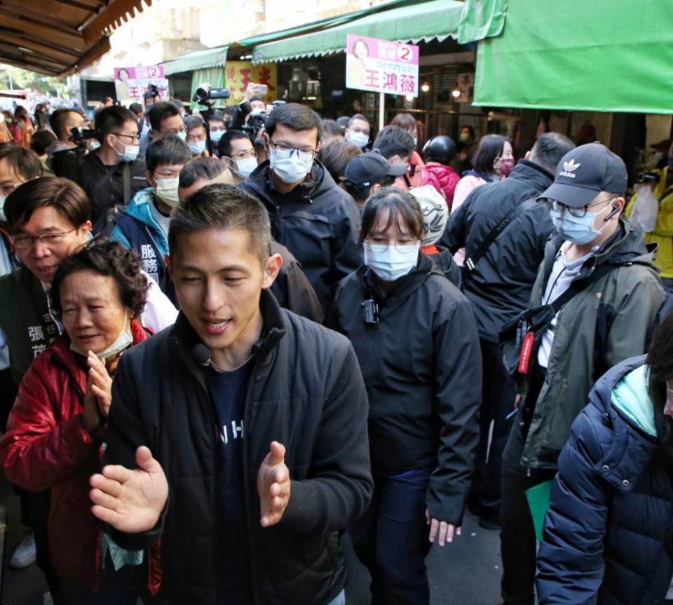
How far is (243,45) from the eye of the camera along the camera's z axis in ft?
47.3

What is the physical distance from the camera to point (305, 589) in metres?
1.60

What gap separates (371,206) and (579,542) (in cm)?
149

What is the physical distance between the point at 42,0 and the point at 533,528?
5.99m

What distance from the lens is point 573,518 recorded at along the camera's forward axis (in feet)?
5.46

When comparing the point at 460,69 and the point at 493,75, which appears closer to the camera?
the point at 493,75

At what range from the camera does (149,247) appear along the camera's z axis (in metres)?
3.14

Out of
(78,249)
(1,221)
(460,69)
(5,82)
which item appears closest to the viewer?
(78,249)

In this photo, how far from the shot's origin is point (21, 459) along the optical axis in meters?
1.78

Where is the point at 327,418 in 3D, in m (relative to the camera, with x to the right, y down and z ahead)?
(-0.03, 0.32, 1.57)

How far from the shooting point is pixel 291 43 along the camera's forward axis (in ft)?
37.4

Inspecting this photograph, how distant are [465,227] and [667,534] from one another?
2.45 metres

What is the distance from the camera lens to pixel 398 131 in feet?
16.4

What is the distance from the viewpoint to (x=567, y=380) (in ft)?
7.45

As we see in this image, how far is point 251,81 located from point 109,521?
51.2 feet

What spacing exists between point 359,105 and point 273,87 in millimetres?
4142

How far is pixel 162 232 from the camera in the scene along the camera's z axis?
10.4ft

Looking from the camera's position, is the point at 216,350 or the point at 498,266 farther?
the point at 498,266

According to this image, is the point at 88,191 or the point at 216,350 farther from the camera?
the point at 88,191

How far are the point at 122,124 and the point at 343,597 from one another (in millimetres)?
4099

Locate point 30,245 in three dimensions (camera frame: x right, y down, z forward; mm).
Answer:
(-1205, -226, 2279)

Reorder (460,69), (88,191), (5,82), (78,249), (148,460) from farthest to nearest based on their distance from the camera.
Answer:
(5,82) > (460,69) > (88,191) > (78,249) > (148,460)

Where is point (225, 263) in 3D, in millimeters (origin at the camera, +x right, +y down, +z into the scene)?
(-280, -97, 1458)
